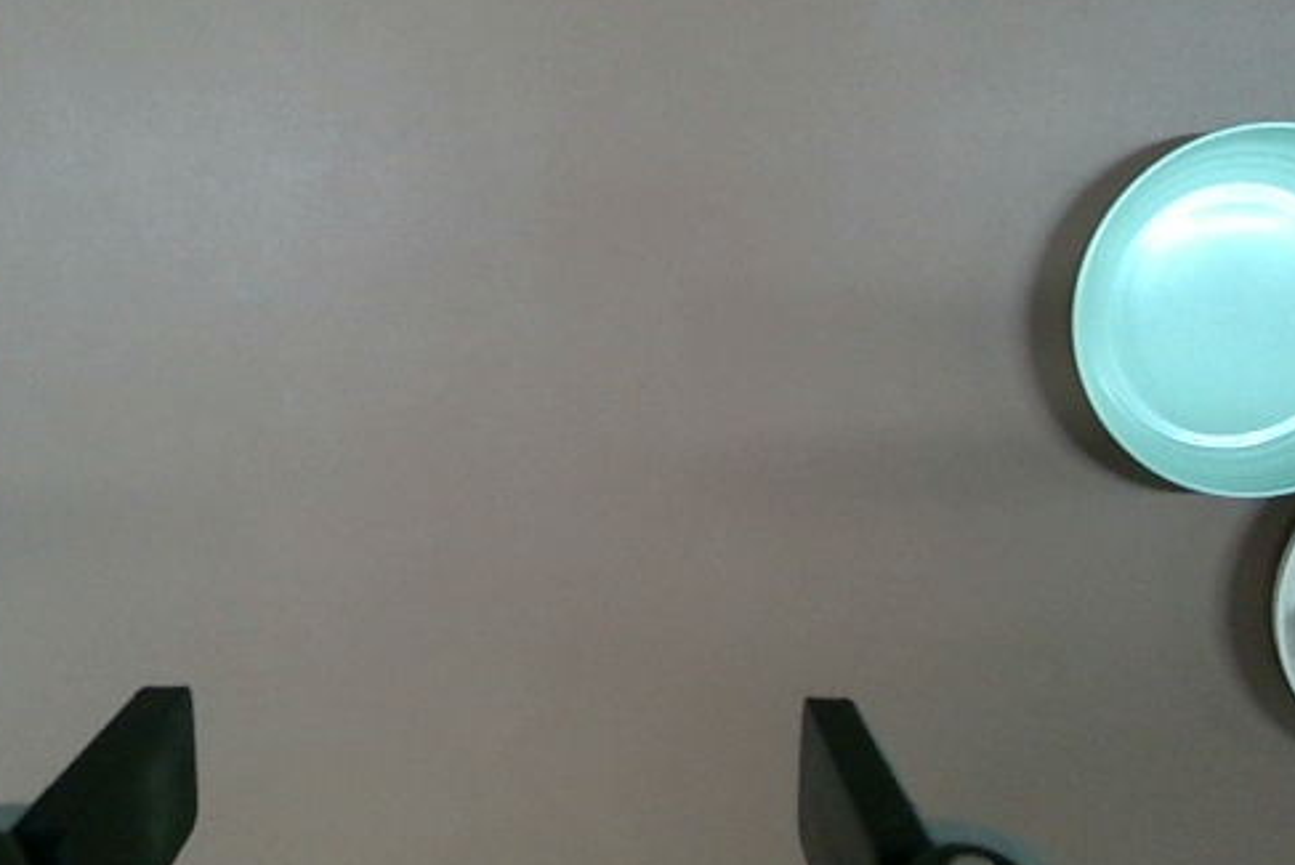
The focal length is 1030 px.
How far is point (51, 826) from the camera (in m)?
0.12
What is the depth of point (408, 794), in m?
0.60
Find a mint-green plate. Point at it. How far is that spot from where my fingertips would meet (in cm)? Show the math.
Where the fingertips would meet: at (499, 747), depth ~ 16.4 cm
Mint-green plate: at (1237, 331), depth ~ 55.9 cm
Forward = object depth - fingertip depth = 55.9 - 16.4 = 39.5 cm
Right of the fingertips ~ 37.9 cm
Down from the fingertips ~ -7.6 cm
Straight-line distance = sqrt(forward**2 + right**2 + down**2) = sqrt(39.5**2 + 37.9**2 + (-7.6)**2) = 55.3 cm
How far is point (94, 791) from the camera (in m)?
0.12
